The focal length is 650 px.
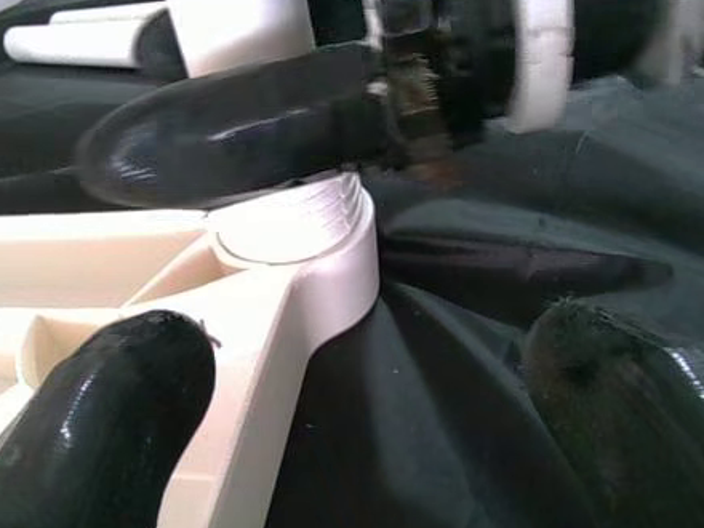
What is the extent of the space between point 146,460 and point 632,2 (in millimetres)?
124

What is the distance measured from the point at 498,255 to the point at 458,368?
0.197 ft

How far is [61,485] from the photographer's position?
0.058m

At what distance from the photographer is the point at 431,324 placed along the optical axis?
23.0 centimetres

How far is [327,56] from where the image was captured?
5.24 inches

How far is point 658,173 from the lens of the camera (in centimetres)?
29.0

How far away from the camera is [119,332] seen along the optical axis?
3.17 inches

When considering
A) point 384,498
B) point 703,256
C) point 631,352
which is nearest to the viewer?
point 631,352

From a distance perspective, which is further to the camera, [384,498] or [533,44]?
[384,498]

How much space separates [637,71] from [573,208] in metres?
0.135

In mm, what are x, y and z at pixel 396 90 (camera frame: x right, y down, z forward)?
(9, -36, 136)

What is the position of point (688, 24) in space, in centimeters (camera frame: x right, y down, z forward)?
(6.8, -4.8, 13.8)

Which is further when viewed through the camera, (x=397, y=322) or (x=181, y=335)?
(x=397, y=322)

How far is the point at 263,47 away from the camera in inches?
5.55

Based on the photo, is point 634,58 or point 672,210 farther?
point 672,210

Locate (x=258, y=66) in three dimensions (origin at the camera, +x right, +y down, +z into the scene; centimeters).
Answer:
(-1.9, -4.0, 13.3)

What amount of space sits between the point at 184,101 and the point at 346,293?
0.101 metres

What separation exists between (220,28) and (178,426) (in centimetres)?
9.1

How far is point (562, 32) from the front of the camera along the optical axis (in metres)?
0.132

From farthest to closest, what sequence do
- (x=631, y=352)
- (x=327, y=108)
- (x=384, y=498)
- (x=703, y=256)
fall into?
(x=703, y=256)
(x=384, y=498)
(x=327, y=108)
(x=631, y=352)

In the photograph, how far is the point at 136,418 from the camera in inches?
2.77

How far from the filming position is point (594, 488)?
3.29 inches
